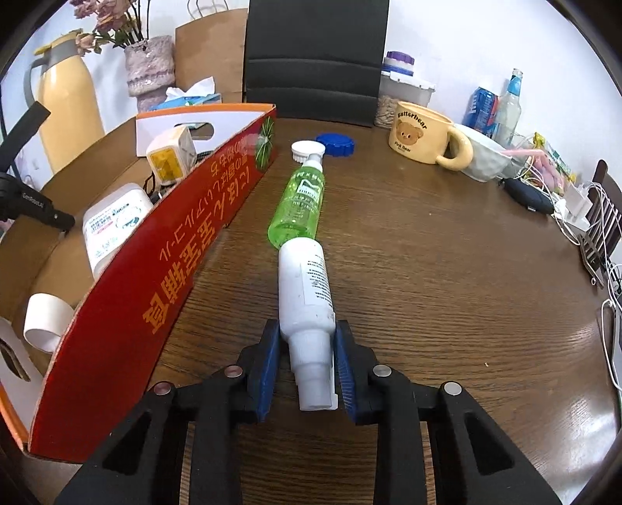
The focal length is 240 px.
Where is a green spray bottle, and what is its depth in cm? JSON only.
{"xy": [296, 216], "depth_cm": 15.5}
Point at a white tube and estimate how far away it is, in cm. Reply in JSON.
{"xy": [305, 304], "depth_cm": 11.0}
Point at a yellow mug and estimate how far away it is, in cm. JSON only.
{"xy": [420, 134], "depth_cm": 27.6}
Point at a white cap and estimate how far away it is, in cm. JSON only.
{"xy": [303, 148], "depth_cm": 25.8}
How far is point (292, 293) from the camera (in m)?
0.117
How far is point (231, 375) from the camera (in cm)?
7.1
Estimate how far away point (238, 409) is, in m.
0.060
